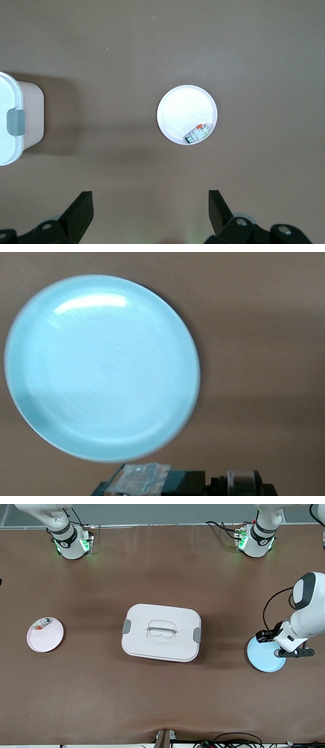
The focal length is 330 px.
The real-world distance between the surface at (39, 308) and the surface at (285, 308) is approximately 23.9 cm.
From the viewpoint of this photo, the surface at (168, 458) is 36.6 cm away.
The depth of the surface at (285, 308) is 32.1 cm.
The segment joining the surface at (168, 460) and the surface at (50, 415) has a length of 13.3 cm.
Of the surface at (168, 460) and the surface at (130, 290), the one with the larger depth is the surface at (168, 460).
